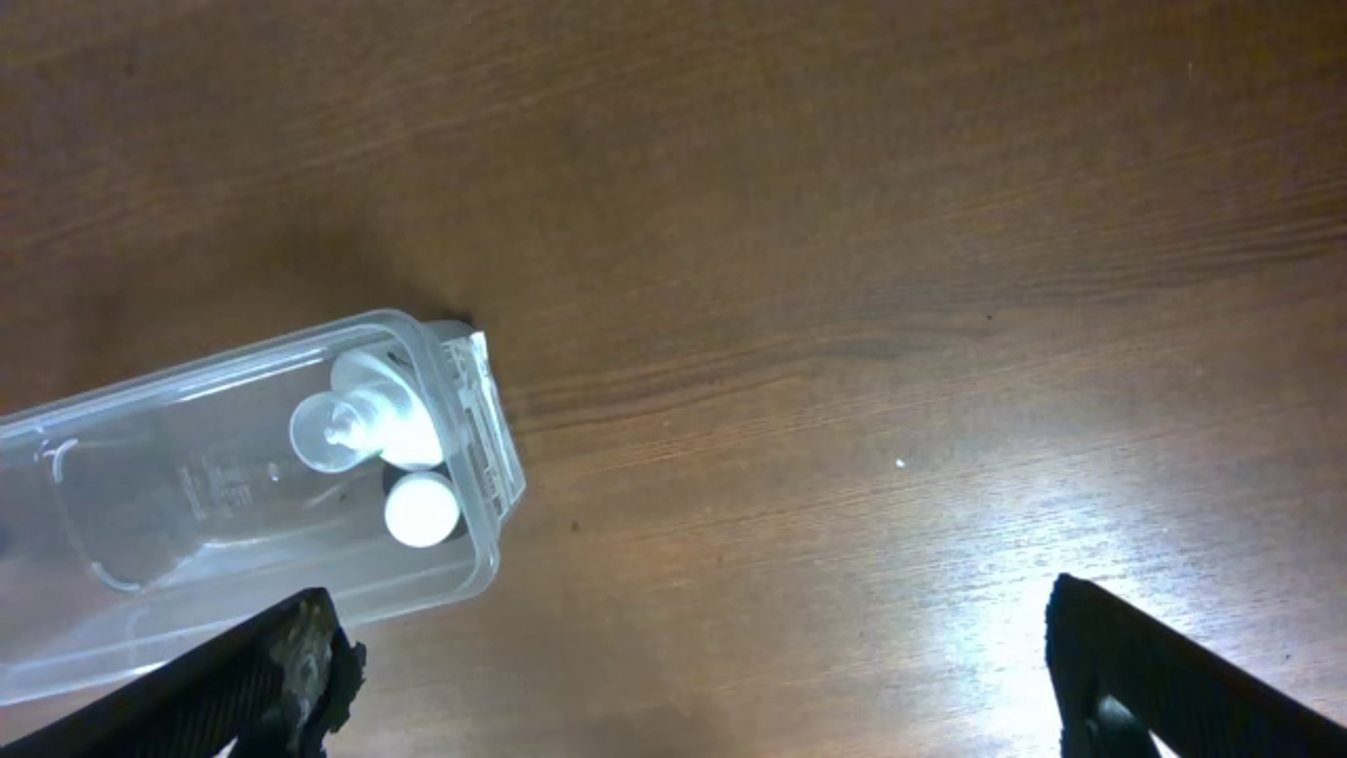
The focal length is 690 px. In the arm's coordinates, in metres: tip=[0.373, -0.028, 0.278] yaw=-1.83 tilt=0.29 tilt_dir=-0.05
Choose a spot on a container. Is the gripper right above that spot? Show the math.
Container: pixel (175, 523)
Where the gripper would land: (702, 365)
Gap right in the image ≈ -0.325 m
Gap up in the image ≈ -0.104 m
Image right, in the arm's axes = (cos(yaw), sin(yaw)) = (cos(-1.83), sin(-1.83)) = (-0.256, -0.967)
Image up, in the arm's axes = (-sin(yaw), cos(yaw)) = (0.967, -0.256)
Move = gap right · image right + gap up · image up = -0.325 · (-0.256, -0.967) + (-0.104) · (0.967, -0.256) = (-0.017, 0.341) m
Target = tip + move = (0.373, -0.028) + (-0.017, 0.341) = (0.356, 0.313) m
Length of the move = √((-0.017)² + 0.341²) = 0.341 m
Lined up (within 0.02 m)? 0.341 ≥ 0.02, so no
